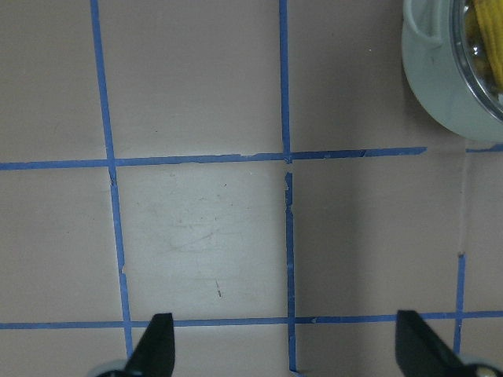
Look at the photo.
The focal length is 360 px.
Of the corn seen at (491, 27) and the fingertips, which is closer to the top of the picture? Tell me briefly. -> The corn seen at (491, 27) is nearer the top of the picture than the fingertips.
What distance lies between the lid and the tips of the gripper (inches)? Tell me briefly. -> The gap is 16.1 inches.
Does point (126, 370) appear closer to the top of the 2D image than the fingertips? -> No.
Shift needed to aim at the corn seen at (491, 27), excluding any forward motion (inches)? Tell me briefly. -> The move is 9.3 inches to the right and 7.9 inches up.
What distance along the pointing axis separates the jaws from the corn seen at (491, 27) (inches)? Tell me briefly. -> 9.7 inches or so.
